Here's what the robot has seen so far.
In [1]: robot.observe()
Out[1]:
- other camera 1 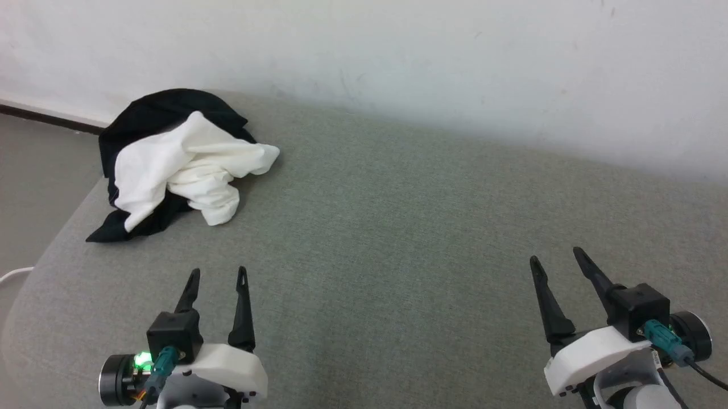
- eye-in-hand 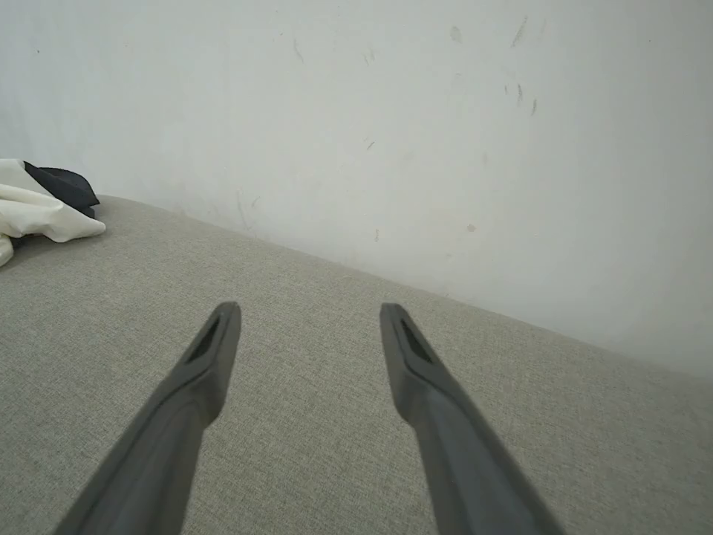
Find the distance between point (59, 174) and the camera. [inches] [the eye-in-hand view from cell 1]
19.0 inches
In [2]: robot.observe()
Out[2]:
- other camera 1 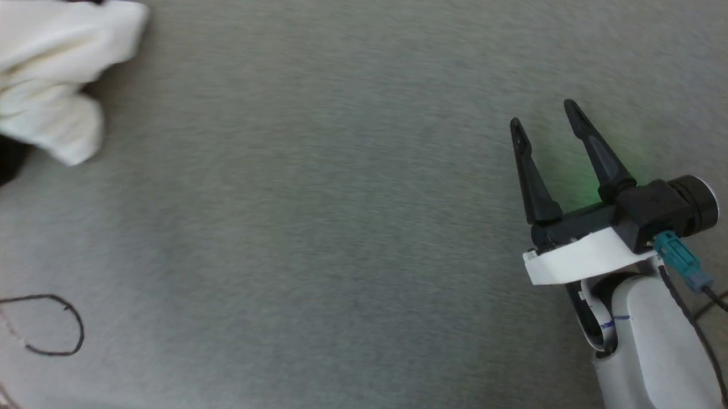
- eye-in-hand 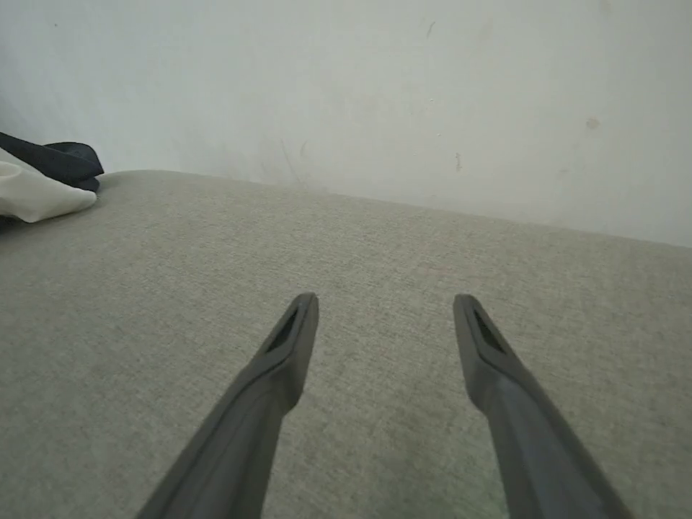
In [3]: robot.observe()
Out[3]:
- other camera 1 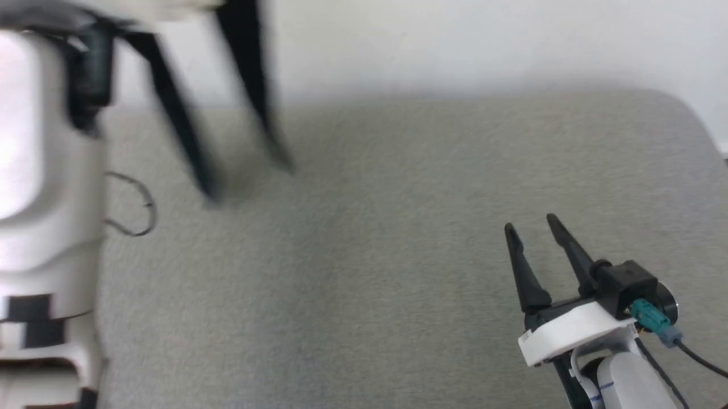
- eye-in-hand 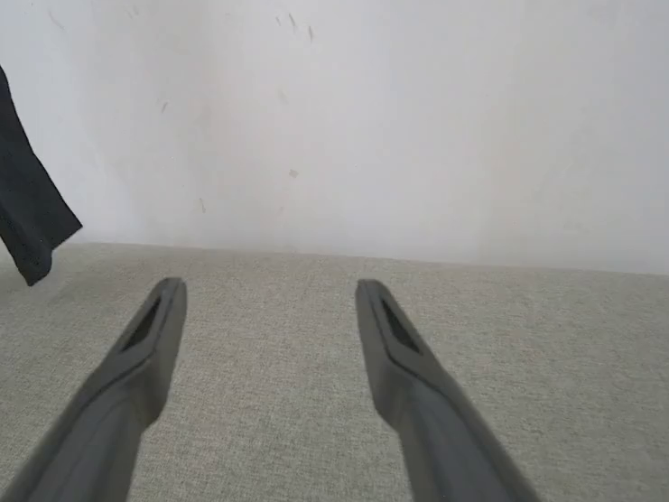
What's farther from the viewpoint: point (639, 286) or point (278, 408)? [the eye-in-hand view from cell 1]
point (639, 286)
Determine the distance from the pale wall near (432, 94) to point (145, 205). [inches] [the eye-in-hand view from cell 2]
11.9 inches
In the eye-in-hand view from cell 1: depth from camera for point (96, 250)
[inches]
15.6 inches
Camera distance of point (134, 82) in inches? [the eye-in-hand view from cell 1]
24.0 inches
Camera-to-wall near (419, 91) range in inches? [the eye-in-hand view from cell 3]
18.1 inches
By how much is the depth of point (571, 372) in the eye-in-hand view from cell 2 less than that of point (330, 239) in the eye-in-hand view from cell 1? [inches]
18.4 inches
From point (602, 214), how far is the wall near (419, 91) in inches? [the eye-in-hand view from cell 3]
9.2 inches
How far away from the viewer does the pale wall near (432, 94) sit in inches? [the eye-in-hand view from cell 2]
13.9 inches
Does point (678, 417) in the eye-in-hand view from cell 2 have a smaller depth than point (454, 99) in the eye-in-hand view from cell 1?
yes
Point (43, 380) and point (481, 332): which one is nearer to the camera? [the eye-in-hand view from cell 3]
point (43, 380)
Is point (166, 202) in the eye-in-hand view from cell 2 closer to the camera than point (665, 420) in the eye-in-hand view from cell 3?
no
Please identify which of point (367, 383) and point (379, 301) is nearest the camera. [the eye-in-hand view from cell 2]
point (367, 383)
